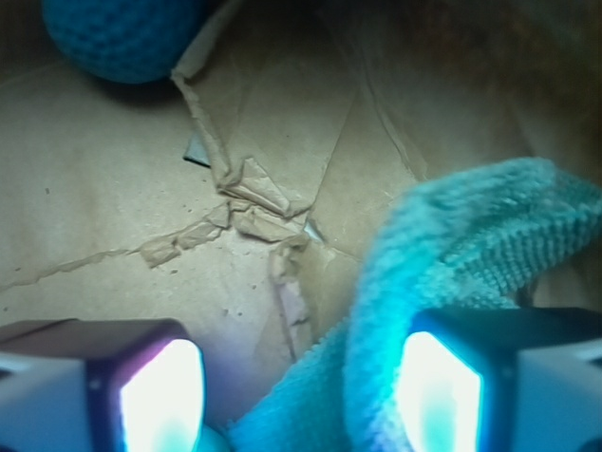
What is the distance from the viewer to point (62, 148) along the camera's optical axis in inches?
3.07

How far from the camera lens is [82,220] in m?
0.074

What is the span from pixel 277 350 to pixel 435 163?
0.069 metres

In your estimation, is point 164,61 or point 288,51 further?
point 288,51

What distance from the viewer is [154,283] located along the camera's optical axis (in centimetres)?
7.4

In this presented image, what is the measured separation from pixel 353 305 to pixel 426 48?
78 mm

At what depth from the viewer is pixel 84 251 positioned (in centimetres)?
7.2

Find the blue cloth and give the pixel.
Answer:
[455,245]

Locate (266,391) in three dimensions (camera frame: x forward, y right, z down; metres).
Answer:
(0.073, -0.008, 0.039)

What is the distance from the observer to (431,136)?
0.094 m

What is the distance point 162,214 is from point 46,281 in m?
0.032

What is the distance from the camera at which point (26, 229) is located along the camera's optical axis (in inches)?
2.79

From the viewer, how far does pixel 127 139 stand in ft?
0.270

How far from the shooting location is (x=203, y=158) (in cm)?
8.4

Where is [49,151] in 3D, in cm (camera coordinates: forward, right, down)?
(7.7, -6.7, -2.0)

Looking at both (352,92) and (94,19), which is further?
(352,92)

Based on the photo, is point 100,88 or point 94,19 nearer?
point 94,19

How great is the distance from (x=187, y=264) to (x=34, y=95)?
0.220ft
